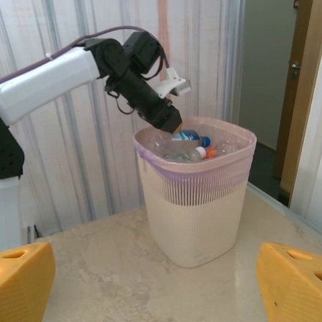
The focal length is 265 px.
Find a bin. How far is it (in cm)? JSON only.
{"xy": [199, 209], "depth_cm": 55.2}
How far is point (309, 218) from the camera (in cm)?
84.8
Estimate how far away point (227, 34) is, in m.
0.840
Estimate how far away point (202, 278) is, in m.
0.615
